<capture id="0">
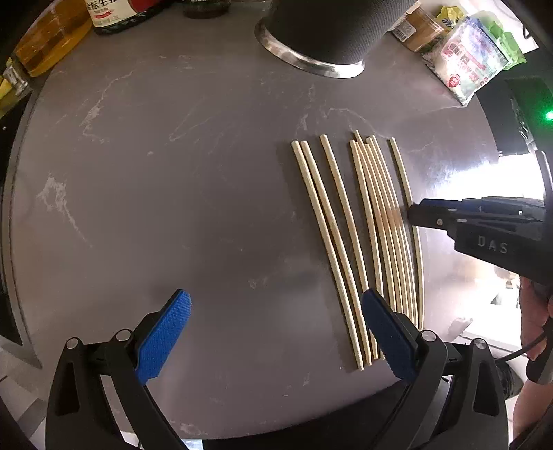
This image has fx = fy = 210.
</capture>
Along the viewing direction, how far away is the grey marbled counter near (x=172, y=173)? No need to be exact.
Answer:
Roughly 120 millimetres.
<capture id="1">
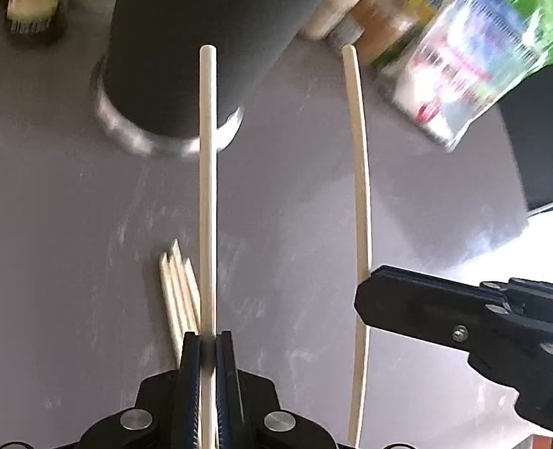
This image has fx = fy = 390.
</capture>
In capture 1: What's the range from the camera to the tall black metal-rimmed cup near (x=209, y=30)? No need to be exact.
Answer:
About 156 millimetres.
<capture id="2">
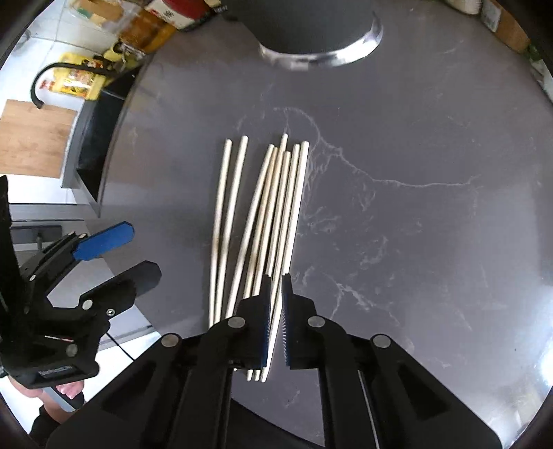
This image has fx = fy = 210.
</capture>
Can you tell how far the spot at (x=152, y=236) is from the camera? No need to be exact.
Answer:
I'd say 209 millimetres.
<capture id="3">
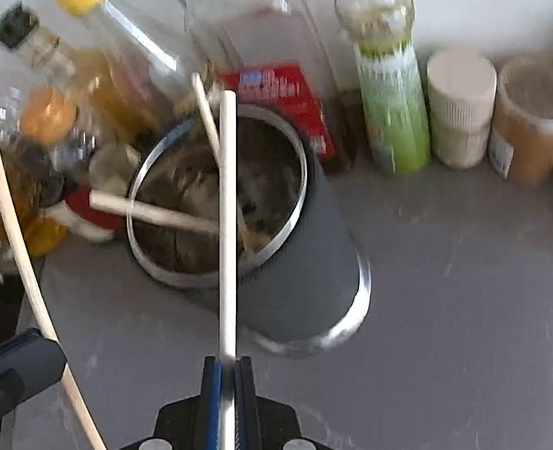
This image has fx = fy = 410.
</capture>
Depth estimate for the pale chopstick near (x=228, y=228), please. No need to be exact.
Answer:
Close to 128 millimetres.
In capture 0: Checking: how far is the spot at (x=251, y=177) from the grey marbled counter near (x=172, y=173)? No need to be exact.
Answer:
I'd say 52 millimetres.
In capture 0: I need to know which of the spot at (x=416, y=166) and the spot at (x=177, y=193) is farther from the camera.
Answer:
The spot at (x=416, y=166) is the more distant one.
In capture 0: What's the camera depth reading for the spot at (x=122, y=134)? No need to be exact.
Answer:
About 110 millimetres from the camera.
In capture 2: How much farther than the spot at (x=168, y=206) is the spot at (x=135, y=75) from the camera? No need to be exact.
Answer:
76 millimetres.
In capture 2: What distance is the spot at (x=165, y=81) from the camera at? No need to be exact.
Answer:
Roughly 215 millimetres.
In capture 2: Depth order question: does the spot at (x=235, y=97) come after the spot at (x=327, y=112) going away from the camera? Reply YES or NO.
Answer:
YES
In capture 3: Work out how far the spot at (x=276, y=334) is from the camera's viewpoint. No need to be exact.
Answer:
Around 272 millimetres.
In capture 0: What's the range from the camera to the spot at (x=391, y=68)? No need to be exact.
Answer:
178 millimetres or so.
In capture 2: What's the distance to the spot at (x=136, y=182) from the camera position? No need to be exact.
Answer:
Roughly 228 millimetres.
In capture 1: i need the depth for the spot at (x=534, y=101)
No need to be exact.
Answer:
857 millimetres or so.
